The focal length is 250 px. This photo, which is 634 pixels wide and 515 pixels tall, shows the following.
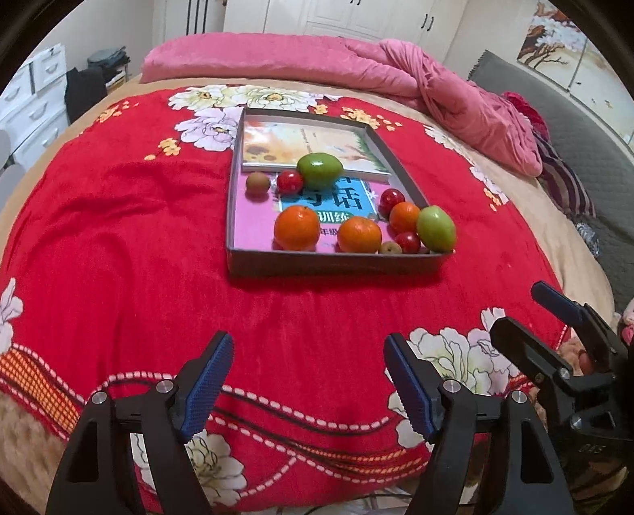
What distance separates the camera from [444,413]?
62 mm

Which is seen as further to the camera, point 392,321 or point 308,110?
point 308,110

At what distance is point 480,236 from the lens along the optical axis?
1.059 feet

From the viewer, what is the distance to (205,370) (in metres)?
0.081

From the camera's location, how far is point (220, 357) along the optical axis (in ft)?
0.310

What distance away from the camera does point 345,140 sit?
14.90 inches

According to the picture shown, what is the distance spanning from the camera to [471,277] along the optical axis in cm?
26.1

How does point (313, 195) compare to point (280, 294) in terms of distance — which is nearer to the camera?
point (280, 294)

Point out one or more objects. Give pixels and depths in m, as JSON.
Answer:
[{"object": "red floral blanket", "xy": [113, 244], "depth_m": 0.182}, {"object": "round oranges", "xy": [296, 227], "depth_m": 0.199}, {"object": "shallow grey tray", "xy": [337, 262], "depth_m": 0.208}]

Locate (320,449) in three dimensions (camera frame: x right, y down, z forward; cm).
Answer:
(0.3, 13.8, 14.2)

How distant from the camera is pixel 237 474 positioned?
0.391ft

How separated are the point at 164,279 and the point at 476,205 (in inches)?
18.13

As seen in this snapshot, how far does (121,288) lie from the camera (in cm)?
16.2

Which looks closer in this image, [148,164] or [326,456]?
[326,456]

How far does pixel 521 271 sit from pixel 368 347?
30.3 centimetres

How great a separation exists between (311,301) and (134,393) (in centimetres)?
16.5

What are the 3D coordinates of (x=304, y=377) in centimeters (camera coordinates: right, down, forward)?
(-0.9, 8.8, 16.8)

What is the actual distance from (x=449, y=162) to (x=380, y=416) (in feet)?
1.552
